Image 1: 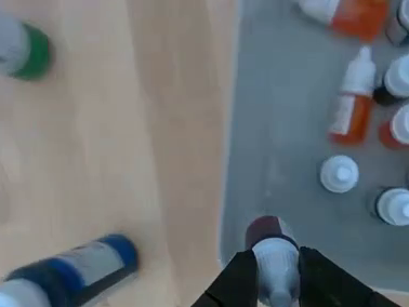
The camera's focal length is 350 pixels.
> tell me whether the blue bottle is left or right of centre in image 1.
left
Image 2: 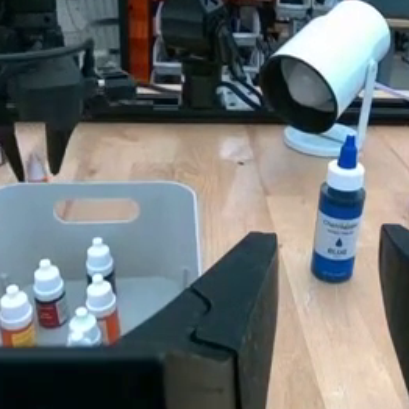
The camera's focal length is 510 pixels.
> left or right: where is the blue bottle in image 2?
right
